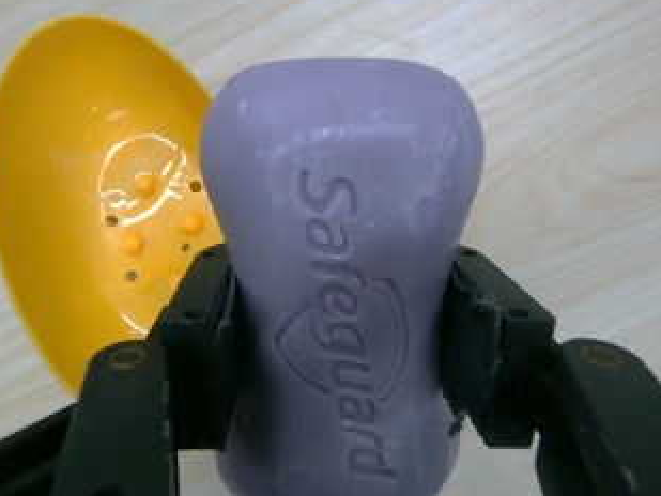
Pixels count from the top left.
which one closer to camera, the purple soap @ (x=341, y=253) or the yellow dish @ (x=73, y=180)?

the purple soap

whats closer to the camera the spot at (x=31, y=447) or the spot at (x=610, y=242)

the spot at (x=31, y=447)

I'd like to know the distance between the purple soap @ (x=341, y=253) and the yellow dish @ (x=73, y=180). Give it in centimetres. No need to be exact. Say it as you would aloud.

twelve centimetres

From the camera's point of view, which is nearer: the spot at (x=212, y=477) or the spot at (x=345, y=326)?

the spot at (x=345, y=326)

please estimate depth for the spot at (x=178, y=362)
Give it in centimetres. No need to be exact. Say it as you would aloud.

seven centimetres

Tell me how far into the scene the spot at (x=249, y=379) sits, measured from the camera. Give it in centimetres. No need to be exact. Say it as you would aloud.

nine centimetres

